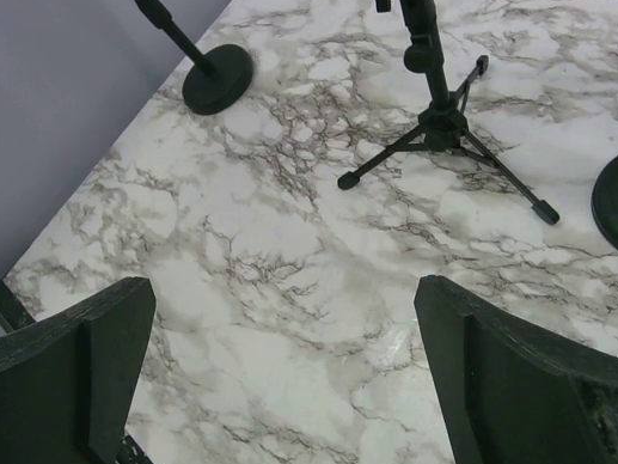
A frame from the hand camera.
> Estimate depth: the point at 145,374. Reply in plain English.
I'd estimate 0.471 m.
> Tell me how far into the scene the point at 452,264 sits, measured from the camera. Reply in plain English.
The camera is 0.400 m from the point at 452,264.
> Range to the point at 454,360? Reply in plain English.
Depth: 0.115 m.
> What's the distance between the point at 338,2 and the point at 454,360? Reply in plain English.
Roughly 0.613 m in a straight line.
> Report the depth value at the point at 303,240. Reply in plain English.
Estimated at 0.471 m.
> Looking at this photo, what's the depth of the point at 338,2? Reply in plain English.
Estimated at 0.626 m.
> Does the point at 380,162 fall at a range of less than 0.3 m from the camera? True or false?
false
